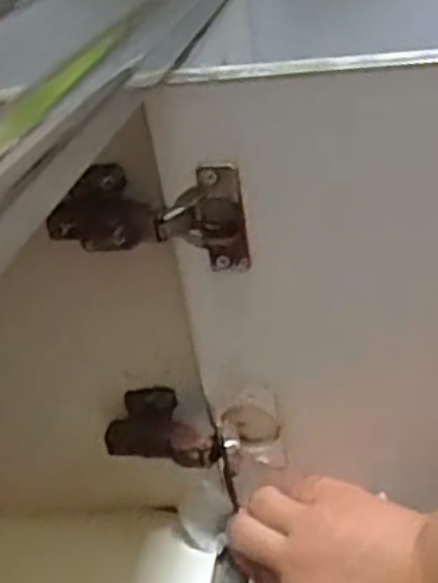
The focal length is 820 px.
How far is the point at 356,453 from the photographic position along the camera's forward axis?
492mm

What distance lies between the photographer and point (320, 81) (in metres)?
0.36

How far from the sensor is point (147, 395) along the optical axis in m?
0.50

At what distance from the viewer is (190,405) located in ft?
1.64

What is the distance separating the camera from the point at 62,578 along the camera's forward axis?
543 millimetres

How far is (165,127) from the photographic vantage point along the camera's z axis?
1.254 ft

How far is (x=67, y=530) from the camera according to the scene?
1.815ft

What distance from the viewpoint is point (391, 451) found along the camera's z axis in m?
0.49

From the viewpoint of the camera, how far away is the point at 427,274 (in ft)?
1.46

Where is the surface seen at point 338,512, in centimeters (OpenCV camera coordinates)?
(6.5, 11.6, 45.4)

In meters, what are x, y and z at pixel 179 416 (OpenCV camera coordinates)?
(-0.021, 0.071, 0.500)
